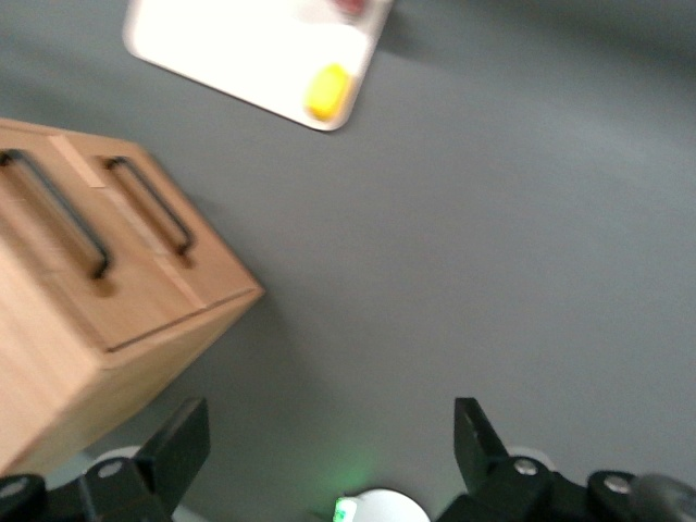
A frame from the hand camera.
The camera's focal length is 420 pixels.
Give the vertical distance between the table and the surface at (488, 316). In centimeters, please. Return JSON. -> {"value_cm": 0.0}
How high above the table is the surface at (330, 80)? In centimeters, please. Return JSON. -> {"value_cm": 3.7}
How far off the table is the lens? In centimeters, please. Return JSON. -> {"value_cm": 63.5}
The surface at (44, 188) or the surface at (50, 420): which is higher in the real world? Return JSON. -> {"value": "surface at (50, 420)"}
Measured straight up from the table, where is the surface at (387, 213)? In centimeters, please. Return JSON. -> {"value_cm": 0.0}
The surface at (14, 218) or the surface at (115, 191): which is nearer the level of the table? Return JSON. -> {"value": "surface at (115, 191)"}
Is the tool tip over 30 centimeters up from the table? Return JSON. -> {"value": true}
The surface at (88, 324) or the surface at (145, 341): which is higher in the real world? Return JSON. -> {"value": "surface at (88, 324)"}
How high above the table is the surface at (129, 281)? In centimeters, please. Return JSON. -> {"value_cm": 22.7}
